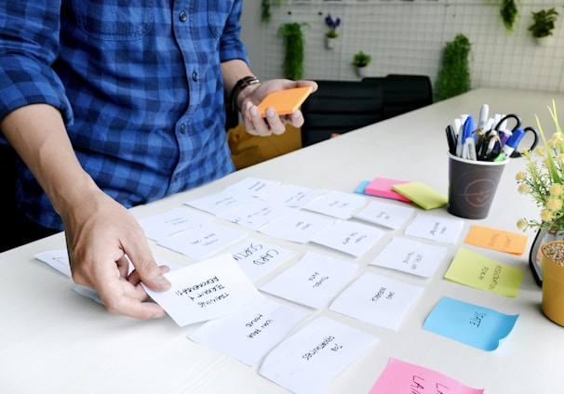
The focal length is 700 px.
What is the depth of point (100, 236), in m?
0.629
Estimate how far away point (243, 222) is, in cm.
84.1
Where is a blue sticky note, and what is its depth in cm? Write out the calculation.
Position in the image: (469, 323)
Endpoints: (428, 316), (510, 331)
Span in pixels = √((510 − 428)² + (331 − 316)²) = 83 px
Physical span ≈ 7.8 cm
Depth = focal length × physical span ÷ span in pixels = 700 × 7.8 ÷ 83 = 65.8 cm
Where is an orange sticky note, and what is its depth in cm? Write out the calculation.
Position in the image: (497, 240)
Endpoints: (466, 235), (526, 245)
Span in pixels = √((526 − 466)² + (245 − 235)²) = 61 px
Physical span ≈ 7.0 cm
Depth = focal length × physical span ÷ span in pixels = 700 × 7.0 ÷ 61 = 80.3 cm
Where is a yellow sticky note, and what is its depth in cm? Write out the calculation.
Position in the image: (484, 273)
Endpoints: (450, 263), (520, 284)
Span in pixels = √((520 − 450)² + (284 − 263)²) = 73 px
Physical span ≈ 7.7 cm
Depth = focal length × physical span ÷ span in pixels = 700 × 7.7 ÷ 73 = 73.8 cm
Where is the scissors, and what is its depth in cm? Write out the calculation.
Position in the image: (515, 128)
Endpoints: (499, 121), (536, 144)
Span in pixels = √((536 − 499)² + (144 − 121)²) = 44 px
Physical span ≈ 5.4 cm
Depth = focal length × physical span ÷ span in pixels = 700 × 5.4 ÷ 44 = 85.9 cm
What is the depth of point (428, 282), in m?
0.721
